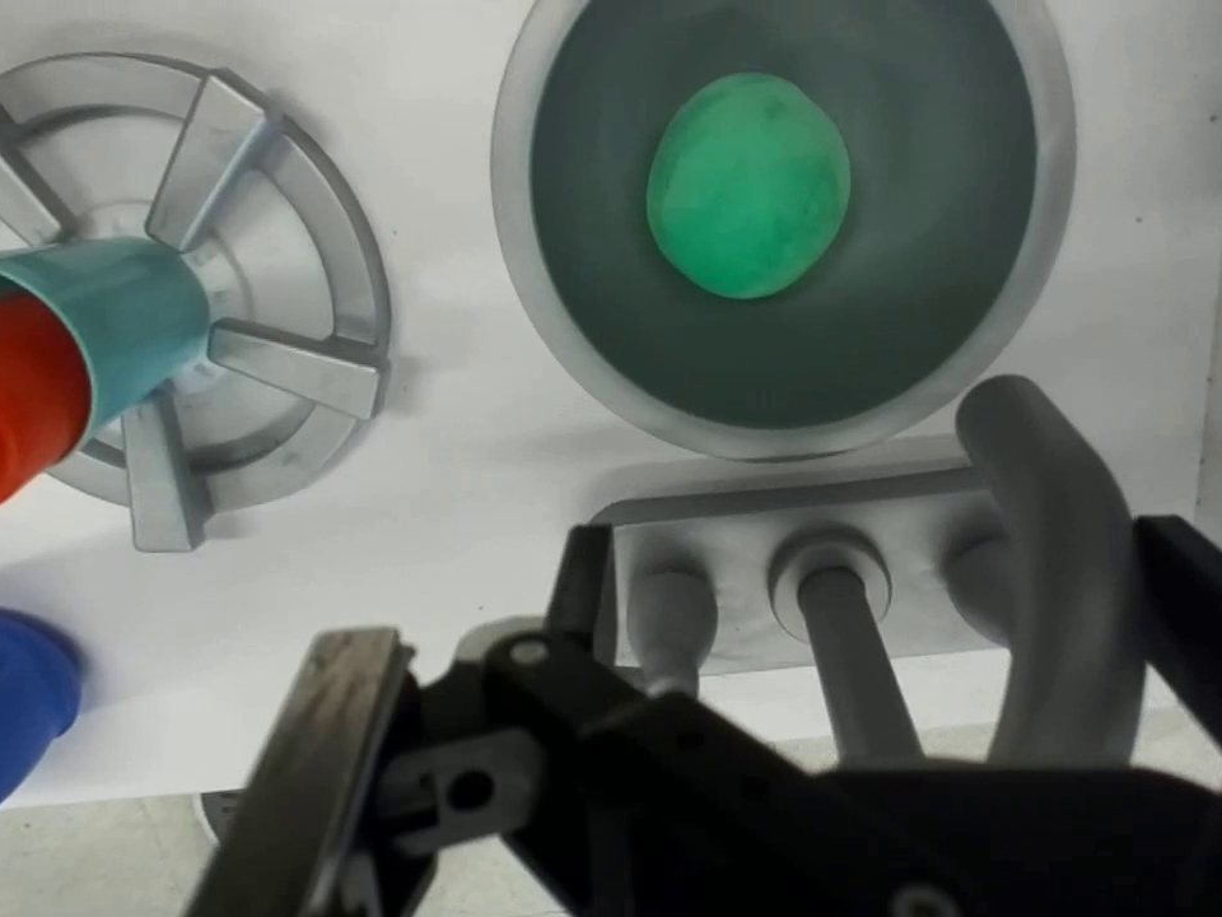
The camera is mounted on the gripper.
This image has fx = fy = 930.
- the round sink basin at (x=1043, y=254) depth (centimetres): 28
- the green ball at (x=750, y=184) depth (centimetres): 29
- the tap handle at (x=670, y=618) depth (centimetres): 29
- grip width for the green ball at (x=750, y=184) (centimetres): 7
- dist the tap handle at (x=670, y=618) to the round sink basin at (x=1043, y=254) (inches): 6
